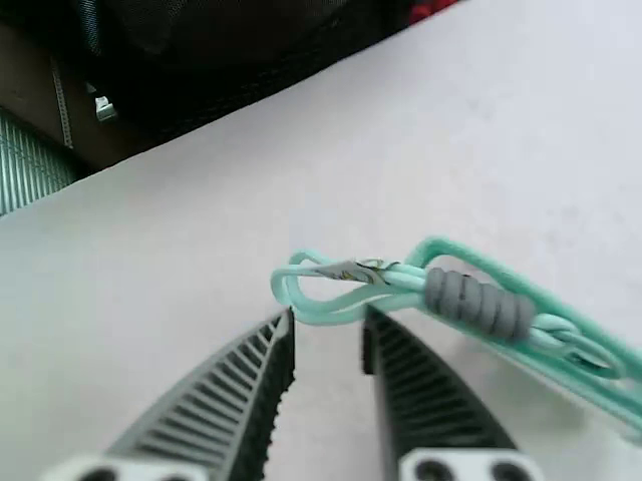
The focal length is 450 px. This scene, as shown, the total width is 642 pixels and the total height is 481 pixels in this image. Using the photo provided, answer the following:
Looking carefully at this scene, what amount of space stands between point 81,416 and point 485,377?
33.8cm

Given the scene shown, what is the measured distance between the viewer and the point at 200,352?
39.0 centimetres

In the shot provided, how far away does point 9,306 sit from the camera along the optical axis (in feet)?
1.502

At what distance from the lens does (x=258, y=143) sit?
450 mm

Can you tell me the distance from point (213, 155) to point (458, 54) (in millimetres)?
256

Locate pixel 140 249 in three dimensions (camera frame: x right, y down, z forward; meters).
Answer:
(-0.177, 0.006, 0.442)

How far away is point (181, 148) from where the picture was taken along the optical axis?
472mm

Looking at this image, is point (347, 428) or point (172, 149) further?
point (172, 149)

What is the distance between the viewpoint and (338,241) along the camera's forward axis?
0.394 meters

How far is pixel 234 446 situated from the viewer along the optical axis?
0.083 meters

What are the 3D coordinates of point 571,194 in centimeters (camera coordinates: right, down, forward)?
(19.6, -3.8, 35.9)

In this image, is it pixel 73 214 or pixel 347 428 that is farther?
pixel 73 214

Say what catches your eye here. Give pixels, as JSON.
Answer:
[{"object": "grey ribbed wrap", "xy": [475, 301]}]

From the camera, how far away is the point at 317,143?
0.433 m

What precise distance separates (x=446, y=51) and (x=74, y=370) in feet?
1.486

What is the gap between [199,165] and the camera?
0.459m

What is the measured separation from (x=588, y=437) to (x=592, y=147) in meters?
0.220
